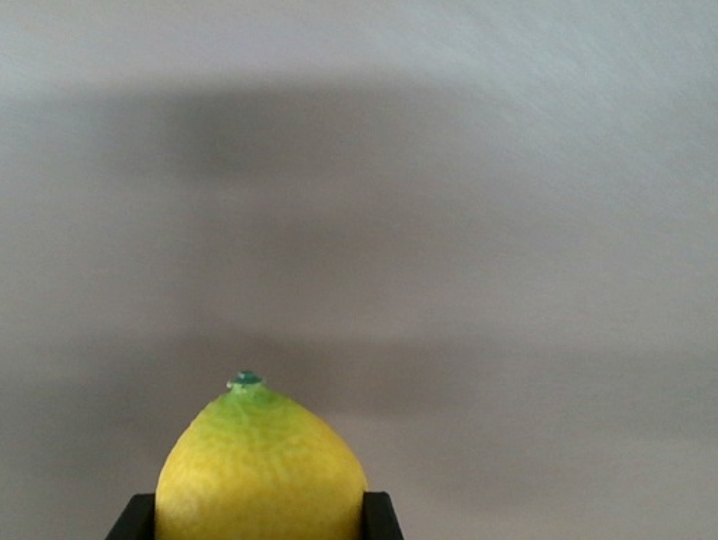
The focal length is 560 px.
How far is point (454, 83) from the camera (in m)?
0.186
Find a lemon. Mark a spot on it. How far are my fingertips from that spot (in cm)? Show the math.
Where the fingertips would meet: at (261, 514), depth ≈ 16.4 cm
Lemon: at (260, 488), depth ≈ 12.7 cm
Forward = object depth − fingertip depth = 12.7 − 16.4 = -3.7 cm
Right of the fingertips ≈ 0.2 cm
Down from the fingertips ≈ -1.9 cm
Total distance = √(forward² + right² + down²) = √((-3.7)² + 0.2² + (-1.9)²) = 4.2 cm
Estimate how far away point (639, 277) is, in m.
0.197
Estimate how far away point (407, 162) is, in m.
0.198
